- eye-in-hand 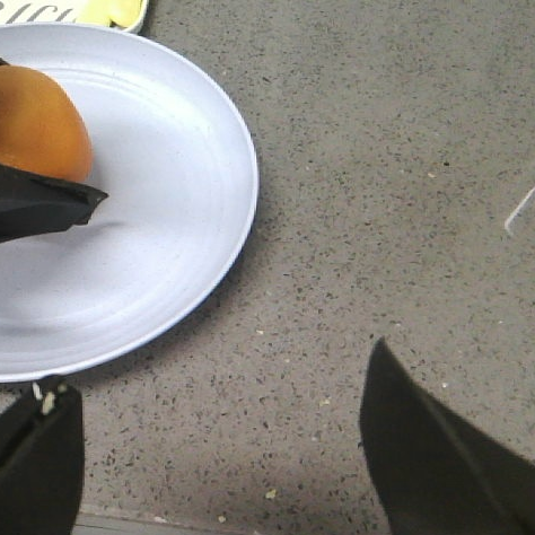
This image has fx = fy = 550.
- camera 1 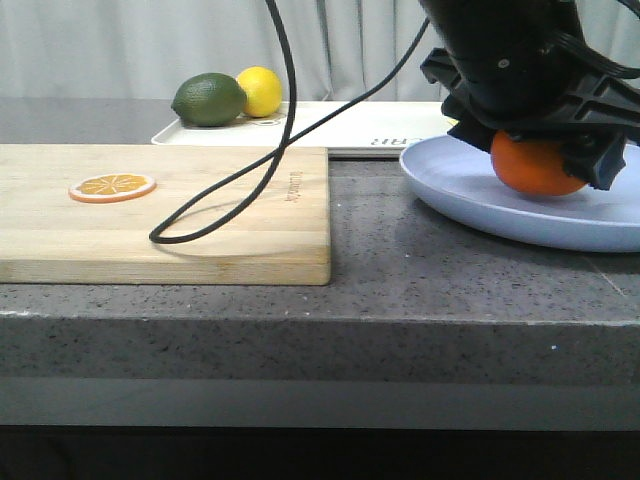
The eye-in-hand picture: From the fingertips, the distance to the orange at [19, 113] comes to 0.18 metres.
